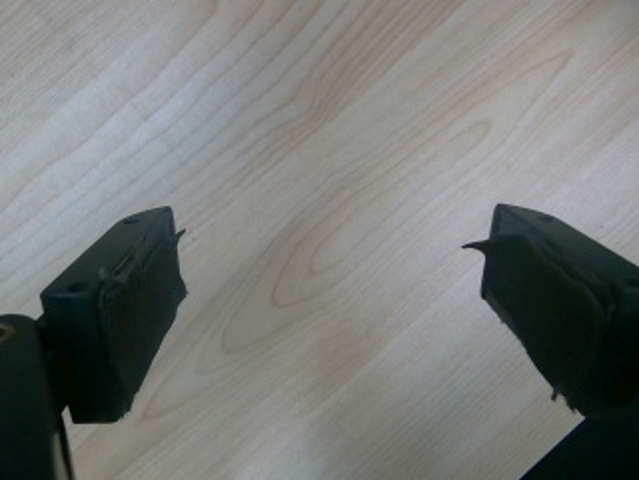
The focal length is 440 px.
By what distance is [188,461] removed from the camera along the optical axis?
0.617 ft

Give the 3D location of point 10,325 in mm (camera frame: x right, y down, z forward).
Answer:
(-51, 14, 69)

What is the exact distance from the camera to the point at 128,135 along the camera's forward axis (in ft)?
0.63

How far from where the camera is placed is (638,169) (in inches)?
8.00

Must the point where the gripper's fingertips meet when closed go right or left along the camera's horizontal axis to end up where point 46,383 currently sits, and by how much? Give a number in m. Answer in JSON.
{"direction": "left", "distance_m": 0.038}

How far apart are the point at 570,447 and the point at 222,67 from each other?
0.23m

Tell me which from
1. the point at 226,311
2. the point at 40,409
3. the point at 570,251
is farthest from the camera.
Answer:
the point at 226,311

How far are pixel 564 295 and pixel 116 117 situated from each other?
0.19 m

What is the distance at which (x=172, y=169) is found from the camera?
0.628ft

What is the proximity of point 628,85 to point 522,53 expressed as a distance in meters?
0.05

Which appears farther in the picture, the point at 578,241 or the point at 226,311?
the point at 226,311

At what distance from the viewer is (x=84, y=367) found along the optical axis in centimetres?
7.1

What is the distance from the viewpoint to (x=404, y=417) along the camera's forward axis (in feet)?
0.64

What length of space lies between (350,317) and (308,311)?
1.9 cm

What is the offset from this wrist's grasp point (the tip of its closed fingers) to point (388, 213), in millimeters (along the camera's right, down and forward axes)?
(30, -8, 88)

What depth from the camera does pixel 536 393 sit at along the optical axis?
198mm

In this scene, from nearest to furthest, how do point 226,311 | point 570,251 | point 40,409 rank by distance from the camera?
point 40,409 < point 570,251 < point 226,311

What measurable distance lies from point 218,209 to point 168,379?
7.8cm

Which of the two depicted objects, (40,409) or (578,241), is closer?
(40,409)

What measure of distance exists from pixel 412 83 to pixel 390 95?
12mm

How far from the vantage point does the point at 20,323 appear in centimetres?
7.0

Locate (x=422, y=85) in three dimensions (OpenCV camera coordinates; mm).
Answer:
(47, -70, 199)

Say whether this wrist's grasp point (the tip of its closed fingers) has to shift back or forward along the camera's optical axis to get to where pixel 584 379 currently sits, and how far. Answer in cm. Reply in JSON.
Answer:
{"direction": "back", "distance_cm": 3.3}

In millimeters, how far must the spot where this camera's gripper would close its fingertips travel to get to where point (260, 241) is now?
89

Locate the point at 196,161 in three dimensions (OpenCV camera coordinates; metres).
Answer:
(-0.055, -0.035, 0.192)

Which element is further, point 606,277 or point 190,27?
point 190,27

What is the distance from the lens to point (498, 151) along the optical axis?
0.20 m
